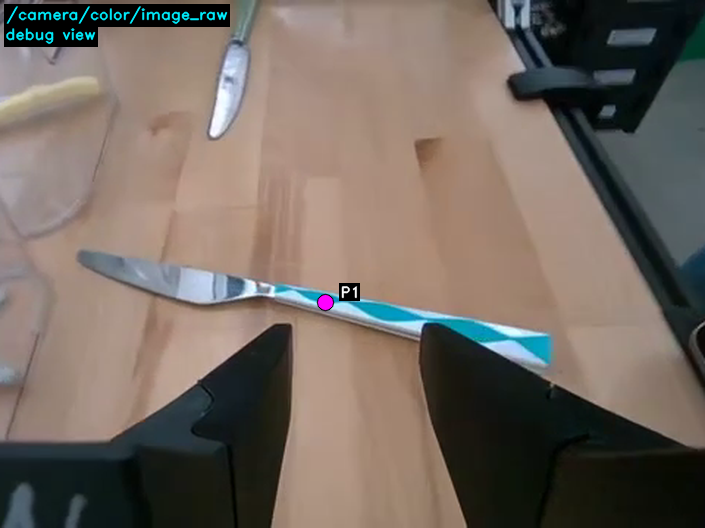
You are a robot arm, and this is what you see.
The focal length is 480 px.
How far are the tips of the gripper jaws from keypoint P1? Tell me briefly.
About 0.102 m straight-line.
